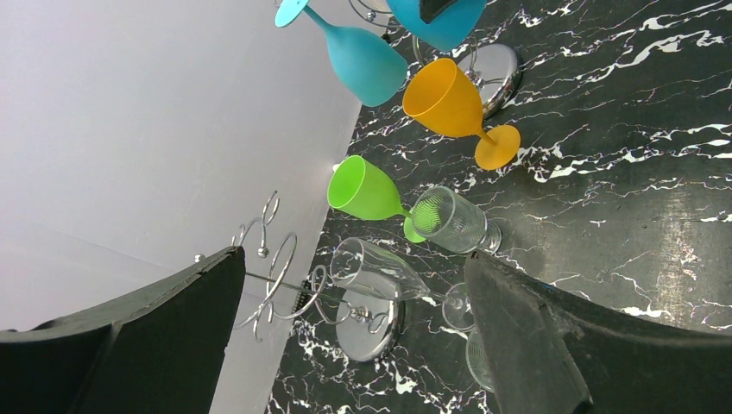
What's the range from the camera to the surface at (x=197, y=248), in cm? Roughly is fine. approximately 70 centimetres
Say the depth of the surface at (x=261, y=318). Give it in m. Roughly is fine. approximately 0.77 metres
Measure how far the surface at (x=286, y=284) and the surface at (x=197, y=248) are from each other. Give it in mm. approximately 202 millimetres
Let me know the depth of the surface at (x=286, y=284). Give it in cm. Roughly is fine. approximately 81 centimetres
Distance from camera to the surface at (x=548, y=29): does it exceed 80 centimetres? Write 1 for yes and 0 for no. 0
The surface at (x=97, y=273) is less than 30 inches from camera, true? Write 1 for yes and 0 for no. 1
